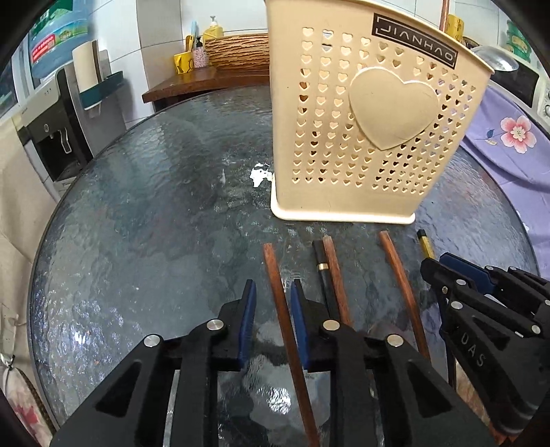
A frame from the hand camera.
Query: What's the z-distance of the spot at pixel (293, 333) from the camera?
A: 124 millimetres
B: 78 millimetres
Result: A
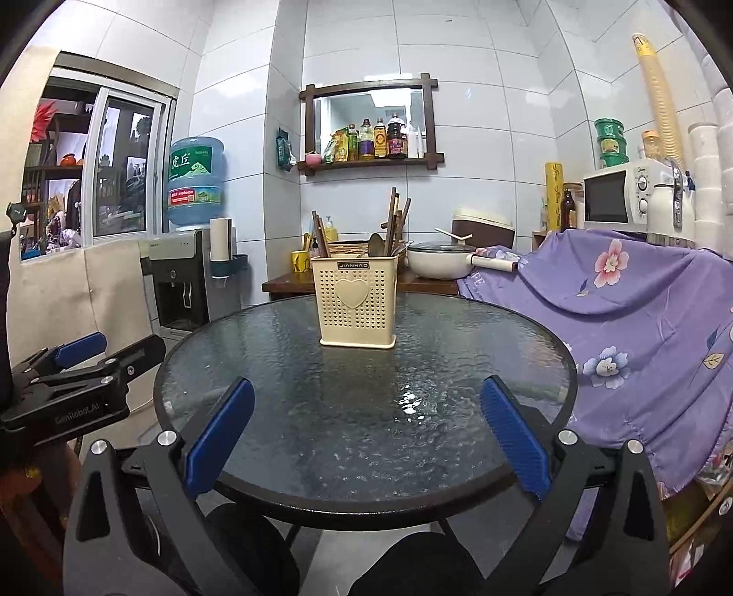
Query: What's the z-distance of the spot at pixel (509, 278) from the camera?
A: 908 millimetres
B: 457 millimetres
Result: A
